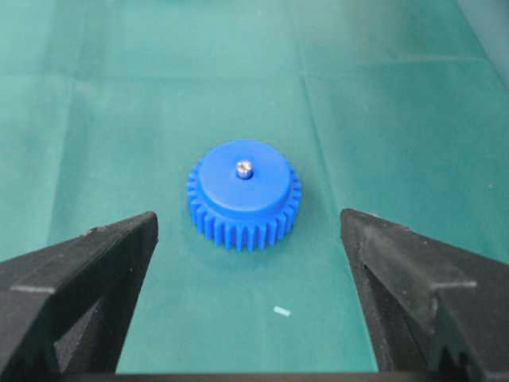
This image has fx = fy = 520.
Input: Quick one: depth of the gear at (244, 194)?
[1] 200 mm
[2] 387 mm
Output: 2
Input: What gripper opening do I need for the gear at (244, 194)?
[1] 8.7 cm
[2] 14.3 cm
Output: 1
